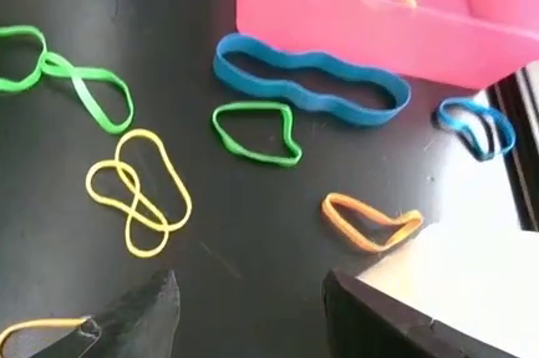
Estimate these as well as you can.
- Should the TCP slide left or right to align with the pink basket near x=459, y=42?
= right
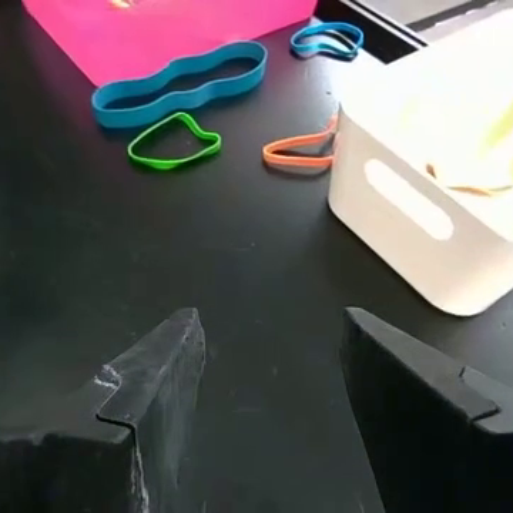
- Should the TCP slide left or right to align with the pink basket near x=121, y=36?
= left
